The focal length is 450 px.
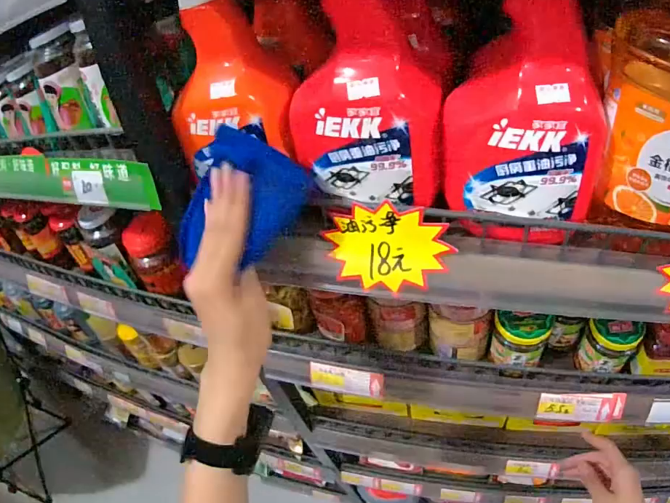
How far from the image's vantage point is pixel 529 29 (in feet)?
0.774

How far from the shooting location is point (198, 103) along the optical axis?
0.335 metres

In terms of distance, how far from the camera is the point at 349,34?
0.276m

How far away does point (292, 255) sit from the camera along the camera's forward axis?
1.281 ft

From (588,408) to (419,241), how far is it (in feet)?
1.040

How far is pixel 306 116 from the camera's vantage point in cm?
32.5

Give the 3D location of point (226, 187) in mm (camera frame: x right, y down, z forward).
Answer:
(-86, -50, 346)

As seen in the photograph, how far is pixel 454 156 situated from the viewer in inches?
12.15

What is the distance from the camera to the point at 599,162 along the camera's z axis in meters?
0.276

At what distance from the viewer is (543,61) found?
240 mm

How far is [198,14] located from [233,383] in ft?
0.928

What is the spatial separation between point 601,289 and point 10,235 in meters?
0.920

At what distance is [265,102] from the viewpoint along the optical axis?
0.332m

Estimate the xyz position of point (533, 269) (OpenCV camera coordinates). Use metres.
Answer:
(0.160, 0.015, 0.336)

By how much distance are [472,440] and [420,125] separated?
0.565 m

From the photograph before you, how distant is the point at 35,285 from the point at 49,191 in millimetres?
355

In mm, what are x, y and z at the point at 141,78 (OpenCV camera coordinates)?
(-169, -143, 335)
